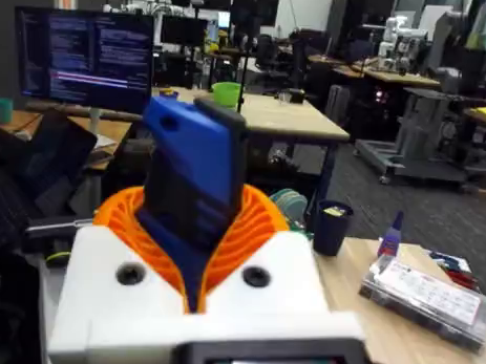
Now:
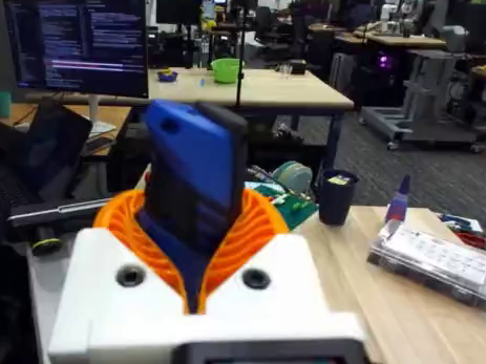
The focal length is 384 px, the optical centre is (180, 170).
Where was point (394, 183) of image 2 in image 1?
[384, 217]
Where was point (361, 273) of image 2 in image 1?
[352, 303]
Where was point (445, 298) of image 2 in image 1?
[434, 336]
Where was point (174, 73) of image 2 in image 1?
[175, 93]
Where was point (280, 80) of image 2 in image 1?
[279, 107]
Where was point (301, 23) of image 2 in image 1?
[301, 53]
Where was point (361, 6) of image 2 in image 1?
[360, 42]
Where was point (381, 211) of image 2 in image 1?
[374, 245]
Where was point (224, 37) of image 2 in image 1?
[226, 61]
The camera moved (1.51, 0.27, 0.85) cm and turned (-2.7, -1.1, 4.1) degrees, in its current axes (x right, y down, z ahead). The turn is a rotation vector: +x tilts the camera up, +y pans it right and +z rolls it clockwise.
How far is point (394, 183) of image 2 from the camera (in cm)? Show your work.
Match in image 1: (384, 217)
Lens distortion: small
Corrected for the turn = (384, 217) rotated by (2.7, 1.1, -4.1) degrees = (395, 184)
Shift in x = 395 - 394 = 1 px, too small to triangulate
Depth ≈ 222.9 cm
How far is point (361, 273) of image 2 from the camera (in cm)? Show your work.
Match in image 1: (352, 303)
Lens distortion: small
Corrected for the turn = (352, 303) rotated by (2.7, 1.1, -4.1) degrees = (367, 271)
Shift in x = 367 - 361 = 6 px, too small to triangulate
Depth ≈ 67.4 cm
